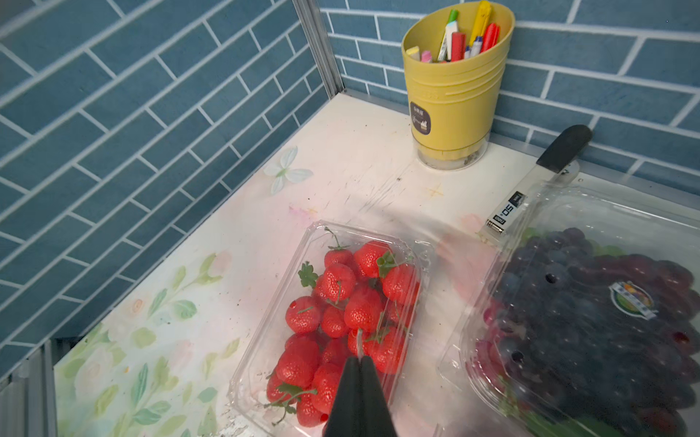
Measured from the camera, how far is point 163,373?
348 mm

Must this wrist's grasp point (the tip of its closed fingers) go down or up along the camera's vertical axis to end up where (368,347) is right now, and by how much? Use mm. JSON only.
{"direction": "down", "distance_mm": 58}

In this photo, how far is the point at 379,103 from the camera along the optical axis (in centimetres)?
52.4

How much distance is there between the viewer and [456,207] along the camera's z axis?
345 millimetres

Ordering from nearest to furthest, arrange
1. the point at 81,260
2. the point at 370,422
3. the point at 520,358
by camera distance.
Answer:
the point at 370,422, the point at 520,358, the point at 81,260

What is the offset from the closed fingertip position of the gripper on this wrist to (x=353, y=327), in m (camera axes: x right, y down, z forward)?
(0.000, 0.045, 0.153)

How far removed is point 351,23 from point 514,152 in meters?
0.358

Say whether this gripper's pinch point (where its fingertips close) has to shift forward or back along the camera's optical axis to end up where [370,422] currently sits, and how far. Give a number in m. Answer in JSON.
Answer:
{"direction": "back", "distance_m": 0.031}

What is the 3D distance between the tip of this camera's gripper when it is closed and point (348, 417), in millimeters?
30

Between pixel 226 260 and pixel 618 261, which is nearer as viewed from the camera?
pixel 618 261

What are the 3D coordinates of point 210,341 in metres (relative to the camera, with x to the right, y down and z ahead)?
(-0.205, 0.154, 0.352)

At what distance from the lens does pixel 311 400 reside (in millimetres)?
228

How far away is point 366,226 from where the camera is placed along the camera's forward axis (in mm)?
372

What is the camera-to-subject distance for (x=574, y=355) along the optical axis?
17.3 cm

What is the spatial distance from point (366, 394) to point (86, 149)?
1.693ft

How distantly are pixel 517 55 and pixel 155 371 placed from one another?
24.97 inches

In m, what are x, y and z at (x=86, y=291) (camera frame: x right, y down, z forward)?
(-0.481, 0.110, 0.442)

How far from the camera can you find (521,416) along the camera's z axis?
0.179m

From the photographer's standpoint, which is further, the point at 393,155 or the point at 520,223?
the point at 393,155

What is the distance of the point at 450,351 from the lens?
0.262m

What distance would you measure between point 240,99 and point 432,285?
472 millimetres

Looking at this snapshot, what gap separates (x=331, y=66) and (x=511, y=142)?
40.4 centimetres

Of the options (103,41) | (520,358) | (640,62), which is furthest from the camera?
(103,41)

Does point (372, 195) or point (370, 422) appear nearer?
point (370, 422)

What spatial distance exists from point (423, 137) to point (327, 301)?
0.240 metres

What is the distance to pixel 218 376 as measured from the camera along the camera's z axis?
32.2 centimetres

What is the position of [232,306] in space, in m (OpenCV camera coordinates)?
(-0.182, 0.112, 0.370)
